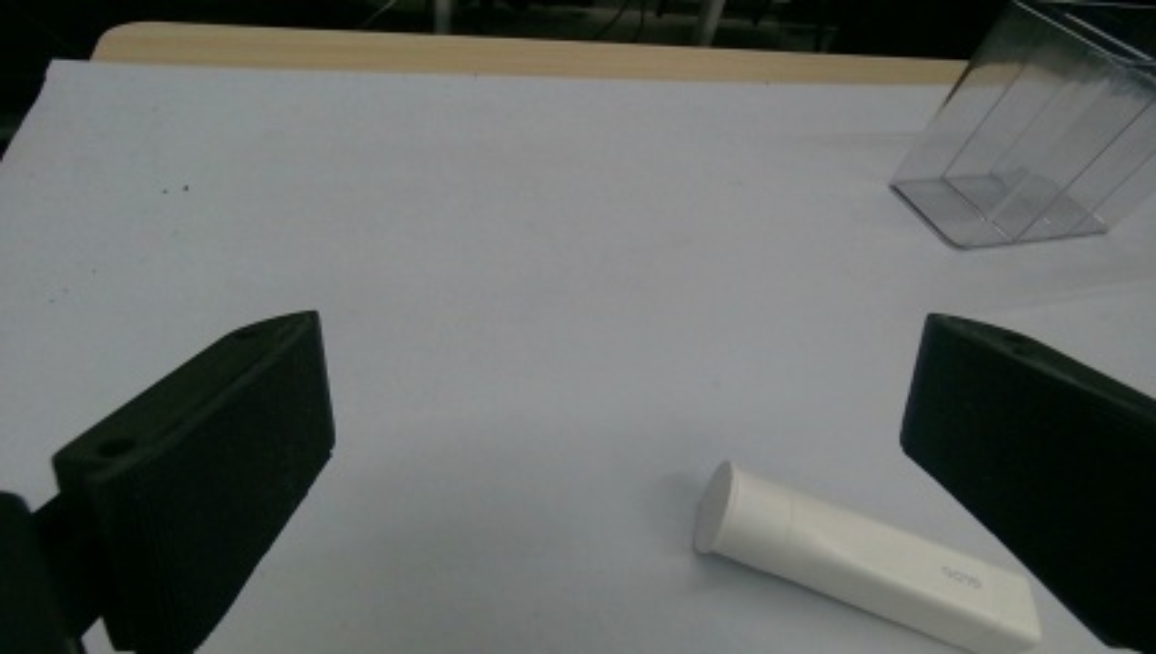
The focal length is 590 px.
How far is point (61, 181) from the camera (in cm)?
23.1
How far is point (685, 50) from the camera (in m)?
0.463
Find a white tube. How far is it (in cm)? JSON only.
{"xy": [909, 579], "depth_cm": 16.1}
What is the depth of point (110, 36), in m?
0.338
